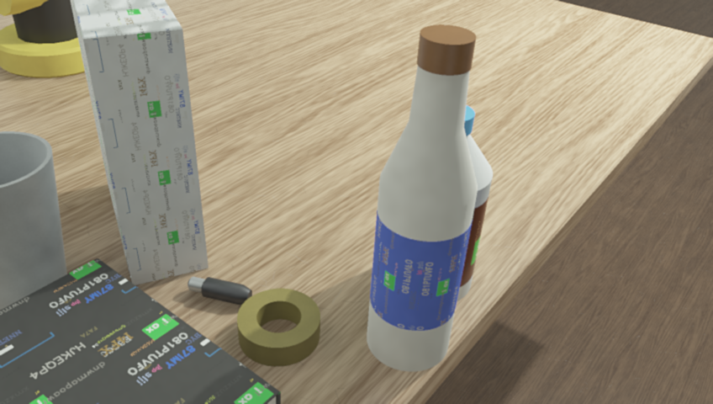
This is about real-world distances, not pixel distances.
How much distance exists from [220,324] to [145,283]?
79mm

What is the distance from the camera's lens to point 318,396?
1.397 ft

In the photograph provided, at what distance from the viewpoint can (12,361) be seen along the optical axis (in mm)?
400

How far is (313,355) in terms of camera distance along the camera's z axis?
1.490 feet

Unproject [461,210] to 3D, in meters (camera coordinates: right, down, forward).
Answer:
(0.061, 0.005, 0.376)

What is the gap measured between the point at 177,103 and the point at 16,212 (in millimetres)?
127

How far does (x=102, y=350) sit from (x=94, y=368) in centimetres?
1.5

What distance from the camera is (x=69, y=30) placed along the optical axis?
0.82 metres

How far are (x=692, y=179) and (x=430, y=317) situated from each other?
203.2cm

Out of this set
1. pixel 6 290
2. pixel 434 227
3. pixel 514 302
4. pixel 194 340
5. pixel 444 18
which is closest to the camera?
pixel 434 227

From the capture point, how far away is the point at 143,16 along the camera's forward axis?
42.5 centimetres

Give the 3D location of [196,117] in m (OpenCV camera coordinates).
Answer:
(-0.185, -0.098, 0.741)

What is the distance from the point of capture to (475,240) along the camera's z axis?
0.48 m

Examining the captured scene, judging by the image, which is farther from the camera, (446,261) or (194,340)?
(194,340)

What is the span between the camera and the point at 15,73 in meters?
0.81

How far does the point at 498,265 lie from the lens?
0.55m

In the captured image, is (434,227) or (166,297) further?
(166,297)

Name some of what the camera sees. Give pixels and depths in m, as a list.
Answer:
- plug [220, 289]: 0.485 m
- box [145, 132]: 0.438 m
- bottle [425, 210]: 0.369 m
